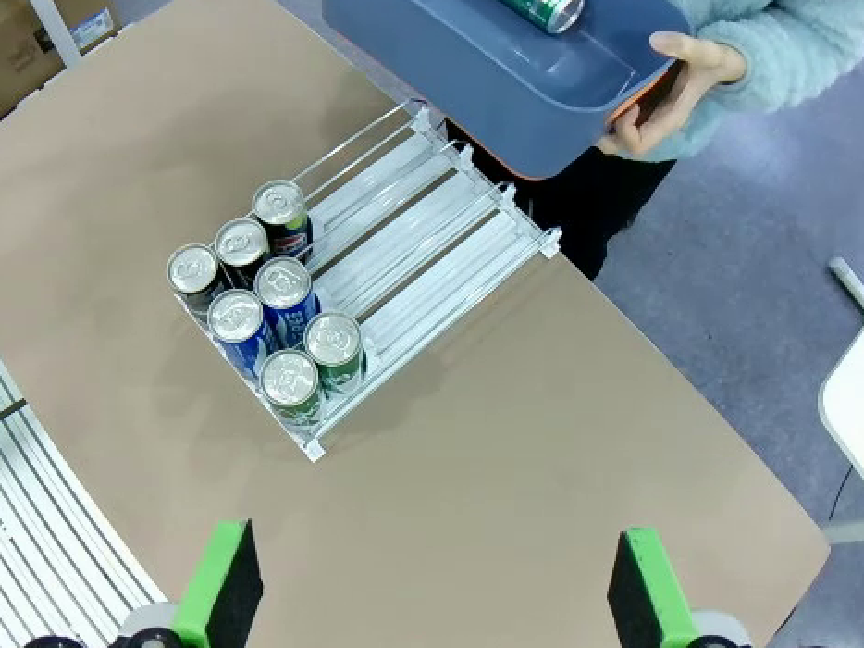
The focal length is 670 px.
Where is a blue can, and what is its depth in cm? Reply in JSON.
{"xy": [283, 287], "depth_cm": 59.7}
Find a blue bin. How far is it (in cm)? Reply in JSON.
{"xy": [539, 97], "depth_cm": 44.3}
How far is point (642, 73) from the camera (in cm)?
56.4
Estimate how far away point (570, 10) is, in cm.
53.1
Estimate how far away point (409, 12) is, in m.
0.461
